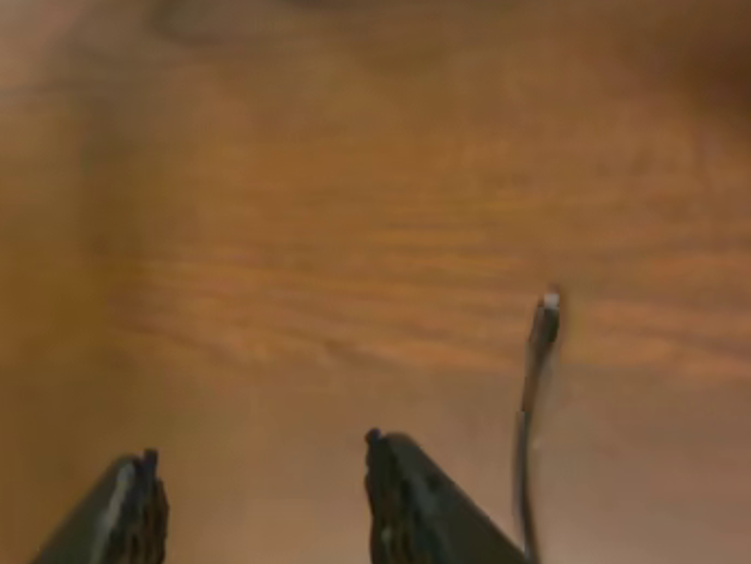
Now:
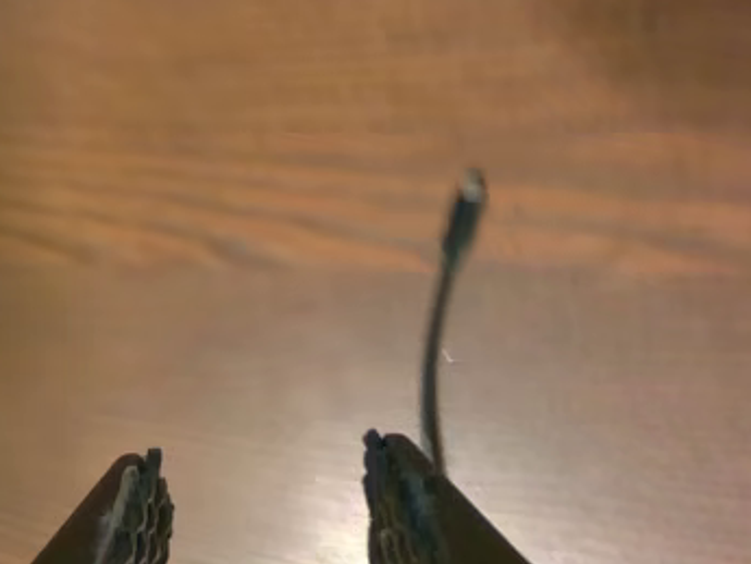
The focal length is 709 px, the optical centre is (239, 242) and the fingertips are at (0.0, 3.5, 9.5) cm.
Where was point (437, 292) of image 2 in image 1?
[527, 389]
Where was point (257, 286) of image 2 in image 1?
[370, 382]
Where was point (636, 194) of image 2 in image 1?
[696, 307]
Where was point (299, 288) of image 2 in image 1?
[406, 385]
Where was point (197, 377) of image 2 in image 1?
[313, 462]
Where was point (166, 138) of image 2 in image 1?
[295, 256]
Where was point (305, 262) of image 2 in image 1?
[412, 362]
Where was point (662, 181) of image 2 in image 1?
[719, 296]
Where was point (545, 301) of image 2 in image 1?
[623, 399]
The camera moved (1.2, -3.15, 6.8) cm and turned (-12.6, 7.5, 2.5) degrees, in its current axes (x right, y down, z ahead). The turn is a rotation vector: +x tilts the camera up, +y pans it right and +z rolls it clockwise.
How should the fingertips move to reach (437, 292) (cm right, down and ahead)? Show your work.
Same point in image 1: (527, 389)
Lens distortion: small
Corrected for the turn = (527, 389) rotated by (12.6, -7.5, -2.5) degrees = (422, 218)
Parallax in y = 218 − 292 = -74 px
Pixels from centre = 218 − 242 = -24 px
Depth = (focal length × move down − pixels from centre × move ahead) ÷ parallax = (709 × (-3.15) − (-24) × 6.8) ÷ (-74) = (-2233.35 − (-163.2)) ÷ (-74) = -2070.15 ÷ (-74) = 28.0 cm
Right of the camera = (x − centre x) × depth ÷ focal length = (437 − 239) × 28.0 ÷ 709 = 7.8 cm
Down from the camera = (y − centre y) × depth ÷ focal length = (292 − 242) × 28.0 ÷ 709 = 2.0 cm
Offset = (right, down, depth) − fingertips = (7.8, 2.0, 28.0) − (0.0, 3.5, 9.5) = (7.8, -1.5, 18.5) cm
Would the fingertips close on that exact spot? no
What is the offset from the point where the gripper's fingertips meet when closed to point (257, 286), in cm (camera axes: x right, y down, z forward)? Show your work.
Same point in image 1: (370, 382)
Lens distortion: small
Corrected for the turn = (370, 382) rotated by (12.6, -7.5, -2.5) degrees = (276, 220)
Parallax in y = 220 − 286 = -66 px
Pixels from centre = 220 − 242 = -22 px
Depth = (focal length × move down − pixels from centre × move ahead) ÷ parallax = (709 × (-3.15) − (-22) × 6.8) ÷ (-66) = (-2233.35 − (-149.6)) ÷ (-66) = -2083.75 ÷ (-66) = 31.6 cm
Right of the camera = (x − centre x) × depth ÷ focal length = (257 − 239) × 31.6 ÷ 709 = 0.8 cm
Down from the camera = (y − centre y) × depth ÷ focal length = (286 − 242) × 31.6 ÷ 709 = 2.0 cm
Offset = (right, down, depth) − fingertips = (0.8, 2.0, 31.6) − (0.0, 3.5, 9.5) = (0.8, -1.5, 22.1) cm
Would the fingertips close on that exact spot? no
